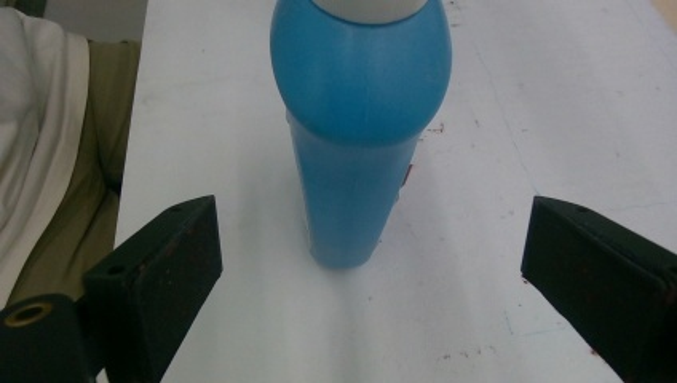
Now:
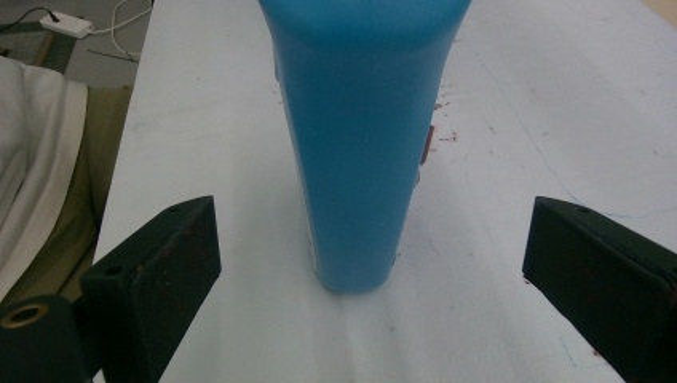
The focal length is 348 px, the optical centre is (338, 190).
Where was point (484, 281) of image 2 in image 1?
[450, 263]
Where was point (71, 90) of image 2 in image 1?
[72, 44]
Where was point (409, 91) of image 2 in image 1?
[389, 159]
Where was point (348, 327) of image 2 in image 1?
[334, 295]
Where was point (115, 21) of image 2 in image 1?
out of view
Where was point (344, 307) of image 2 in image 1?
[331, 278]
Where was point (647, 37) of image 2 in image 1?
[640, 33]
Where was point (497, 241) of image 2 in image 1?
[466, 229]
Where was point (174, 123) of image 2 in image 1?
[182, 98]
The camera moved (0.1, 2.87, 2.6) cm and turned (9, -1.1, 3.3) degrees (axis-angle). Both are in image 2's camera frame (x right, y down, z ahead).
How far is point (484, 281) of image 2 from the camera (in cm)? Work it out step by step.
In image 1: (450, 263)
Lens distortion: small
Corrected for the turn = (450, 263) rotated by (-9, 1.1, -3.3) degrees = (469, 316)
Disparity in y = 316 - 281 = 35 px
Pixels from centre = 316 - 190 = 126 px
Depth = (focal length · move down - pixels from centre · move ahead) / disparity = (348 · 2.87 - 126 · 2.6) / 35 = (998.76 - 327.6) / 35 = 671.16 / 35 = 19.2 cm
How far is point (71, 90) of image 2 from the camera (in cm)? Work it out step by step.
In image 1: (72, 44)
Lens distortion: small
Corrected for the turn = (72, 44) rotated by (-9, 1.1, -3.3) degrees = (89, 120)
Disparity in y = 120 - 90 = 30 px
Pixels from centre = 120 - 190 = -70 px
Depth = (focal length · move down - pixels from centre · move ahead) / disparity = (348 · 2.87 - (-70) · 2.6) / 30 = (998.76 - (-182)) / 30 = 1180.76 / 30 = 39.4 cm
